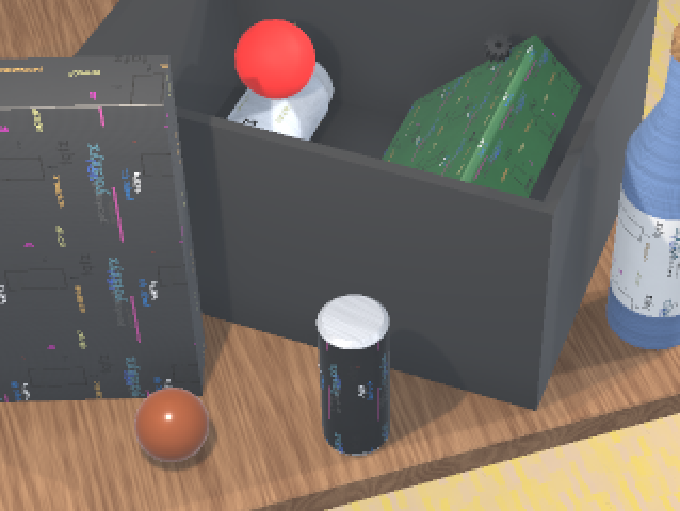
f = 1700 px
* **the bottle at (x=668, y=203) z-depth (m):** 1.27
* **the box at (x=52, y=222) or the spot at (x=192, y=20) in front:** box at (x=52, y=222)
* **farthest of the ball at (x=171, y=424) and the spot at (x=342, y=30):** spot at (x=342, y=30)
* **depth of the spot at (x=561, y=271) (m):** 1.29
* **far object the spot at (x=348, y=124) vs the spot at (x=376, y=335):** spot at (x=348, y=124)
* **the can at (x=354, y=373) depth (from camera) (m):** 1.25
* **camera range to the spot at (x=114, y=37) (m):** 1.36
